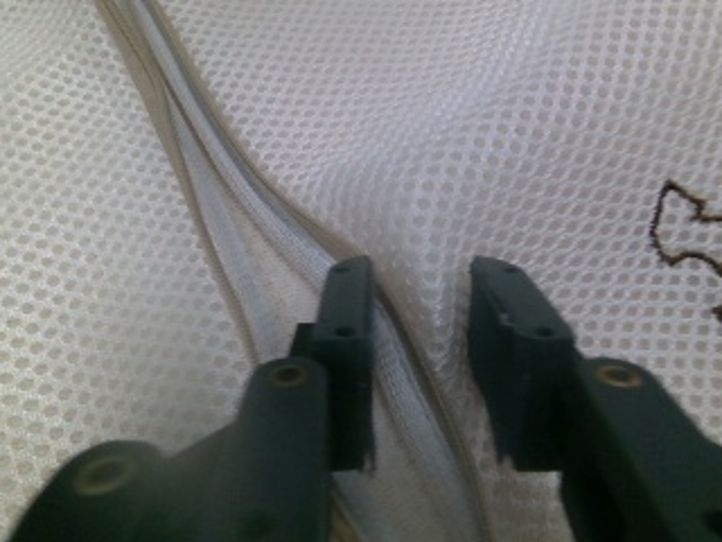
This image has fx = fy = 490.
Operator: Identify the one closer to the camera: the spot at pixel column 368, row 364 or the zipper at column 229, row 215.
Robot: spot at pixel column 368, row 364
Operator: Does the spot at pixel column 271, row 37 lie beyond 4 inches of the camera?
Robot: Yes
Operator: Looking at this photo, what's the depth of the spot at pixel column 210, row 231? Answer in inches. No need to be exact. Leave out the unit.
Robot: 5
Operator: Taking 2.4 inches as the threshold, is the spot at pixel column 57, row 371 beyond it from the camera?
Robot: Yes
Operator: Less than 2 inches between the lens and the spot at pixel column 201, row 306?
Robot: No
